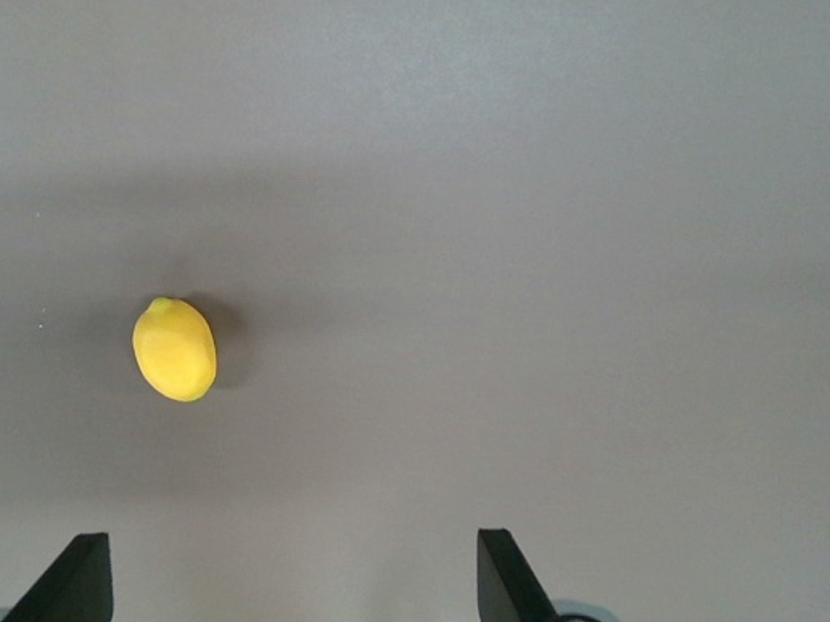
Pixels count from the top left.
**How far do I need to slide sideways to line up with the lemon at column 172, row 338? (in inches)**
Best guess: 4.5 inches to the left.

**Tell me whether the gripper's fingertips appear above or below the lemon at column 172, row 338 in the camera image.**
In the camera image, the gripper's fingertips are below the lemon at column 172, row 338.

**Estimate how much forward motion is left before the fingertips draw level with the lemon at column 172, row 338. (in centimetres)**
The lemon at column 172, row 338 is 33.5 centimetres ahead.

